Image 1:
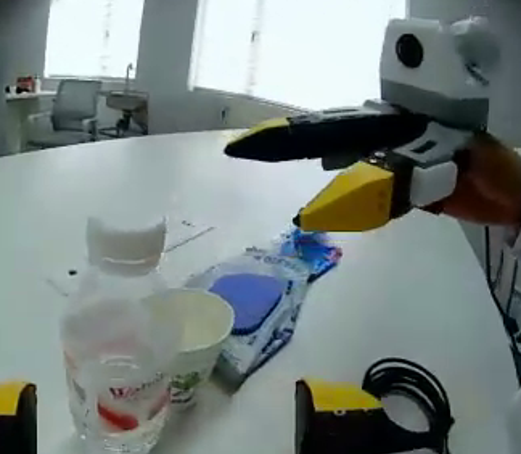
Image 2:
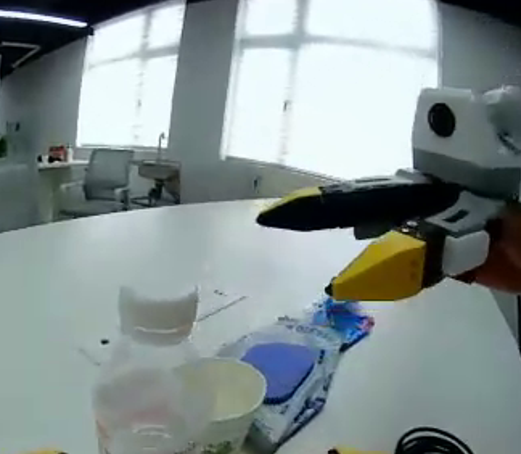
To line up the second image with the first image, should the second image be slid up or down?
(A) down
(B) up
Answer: (B)
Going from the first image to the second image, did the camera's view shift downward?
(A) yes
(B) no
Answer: (B)
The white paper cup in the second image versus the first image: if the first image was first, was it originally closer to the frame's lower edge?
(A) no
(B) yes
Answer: (A)
